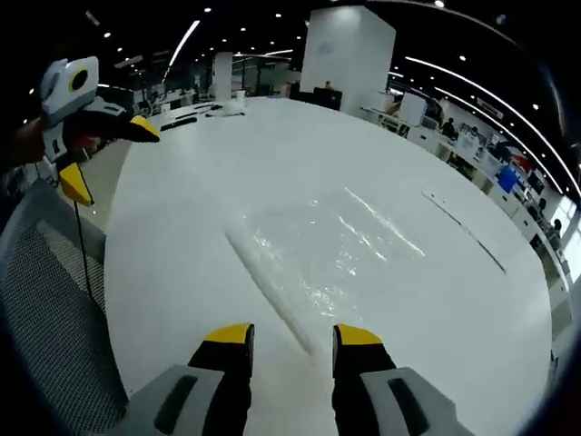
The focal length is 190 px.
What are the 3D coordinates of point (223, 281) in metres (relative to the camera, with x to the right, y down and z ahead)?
(-0.066, 0.048, 0.174)

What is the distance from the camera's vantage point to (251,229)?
0.745 feet

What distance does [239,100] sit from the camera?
1106 millimetres

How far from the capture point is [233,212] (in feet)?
0.808

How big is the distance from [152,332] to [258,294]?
0.113 m

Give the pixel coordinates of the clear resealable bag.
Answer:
(327, 250)

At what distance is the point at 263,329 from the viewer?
0.480 ft

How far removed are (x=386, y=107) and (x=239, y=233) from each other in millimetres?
2541

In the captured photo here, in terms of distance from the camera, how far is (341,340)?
0.081 meters

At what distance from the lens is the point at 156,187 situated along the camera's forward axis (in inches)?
10.88

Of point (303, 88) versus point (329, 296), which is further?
point (303, 88)

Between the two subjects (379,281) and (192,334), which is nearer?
(192,334)

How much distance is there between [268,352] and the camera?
0.132 metres

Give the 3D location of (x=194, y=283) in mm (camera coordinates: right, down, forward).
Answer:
(-95, 52, 167)

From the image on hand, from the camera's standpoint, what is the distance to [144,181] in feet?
0.953

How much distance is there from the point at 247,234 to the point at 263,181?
0.406 feet

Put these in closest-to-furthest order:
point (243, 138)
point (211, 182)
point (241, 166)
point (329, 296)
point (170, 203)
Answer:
point (329, 296), point (170, 203), point (211, 182), point (241, 166), point (243, 138)

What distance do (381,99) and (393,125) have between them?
1658 millimetres
